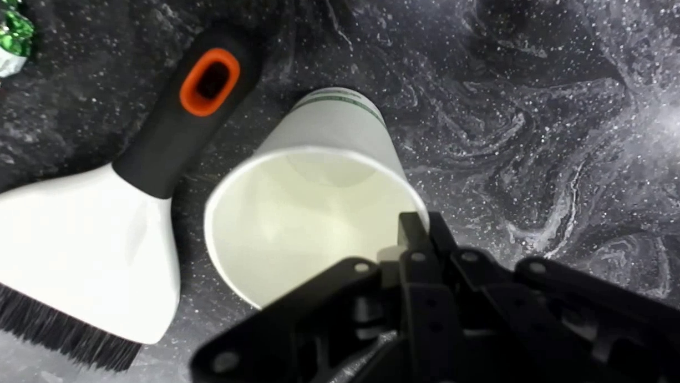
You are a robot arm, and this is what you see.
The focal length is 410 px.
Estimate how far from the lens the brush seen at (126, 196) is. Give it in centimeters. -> 23.3 cm.
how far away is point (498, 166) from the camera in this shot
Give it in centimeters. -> 26.5 cm.
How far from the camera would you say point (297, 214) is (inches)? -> 8.3 in.
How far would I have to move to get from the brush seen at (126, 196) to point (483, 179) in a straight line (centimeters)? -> 22.1 cm.
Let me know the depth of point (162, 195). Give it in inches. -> 9.3 in.
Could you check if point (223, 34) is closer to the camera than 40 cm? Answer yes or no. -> Yes.
